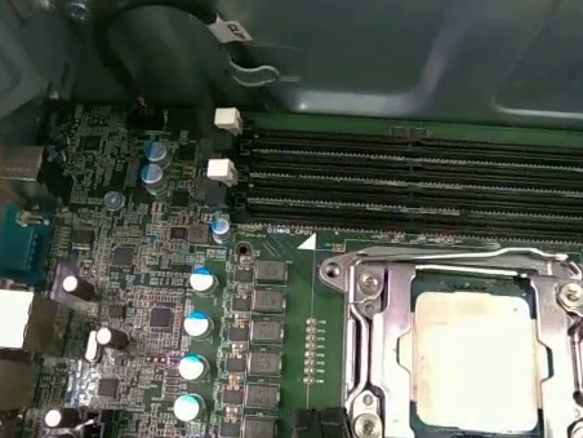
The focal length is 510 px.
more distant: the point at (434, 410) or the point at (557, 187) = point at (557, 187)
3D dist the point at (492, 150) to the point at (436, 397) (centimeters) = 9.5
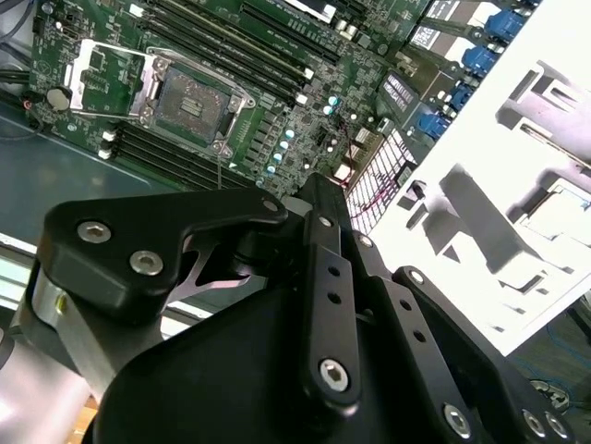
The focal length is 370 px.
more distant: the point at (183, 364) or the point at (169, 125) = point at (169, 125)
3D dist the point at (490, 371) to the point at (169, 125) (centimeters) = 33.3
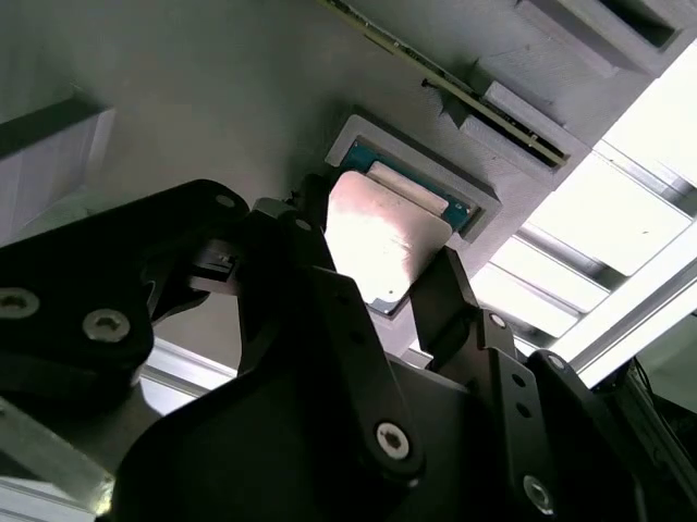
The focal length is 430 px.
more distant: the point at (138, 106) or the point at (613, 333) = point at (613, 333)
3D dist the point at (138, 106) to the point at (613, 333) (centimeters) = 21.1
